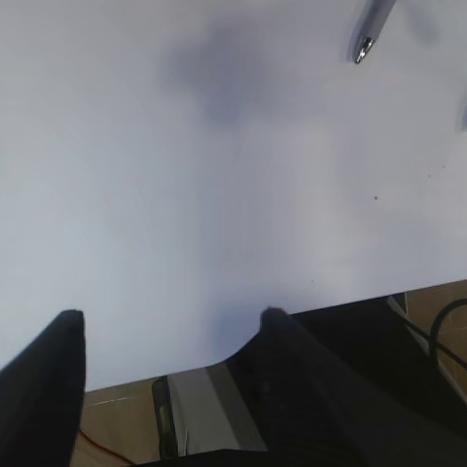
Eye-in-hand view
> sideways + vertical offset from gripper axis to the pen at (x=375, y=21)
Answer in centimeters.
13 cm to the right and 8 cm up
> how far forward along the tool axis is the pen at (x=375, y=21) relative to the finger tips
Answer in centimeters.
23 cm
